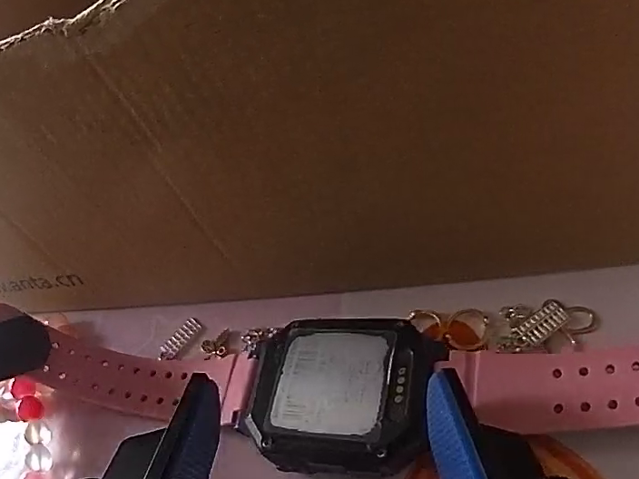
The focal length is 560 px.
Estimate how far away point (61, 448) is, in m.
0.169
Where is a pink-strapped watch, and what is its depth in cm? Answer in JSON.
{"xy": [326, 395], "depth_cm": 13.3}
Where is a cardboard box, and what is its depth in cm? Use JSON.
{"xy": [493, 68], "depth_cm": 9.4}
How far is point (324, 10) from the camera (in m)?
0.088
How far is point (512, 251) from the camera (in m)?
0.138
